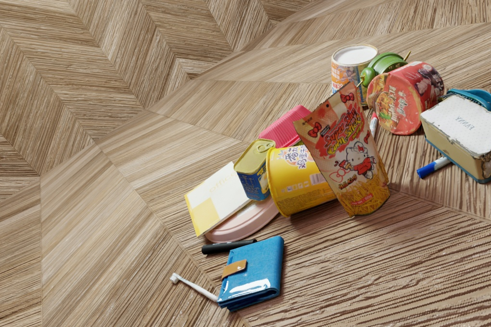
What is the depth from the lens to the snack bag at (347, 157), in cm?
73.9
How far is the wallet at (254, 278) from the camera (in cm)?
74.6
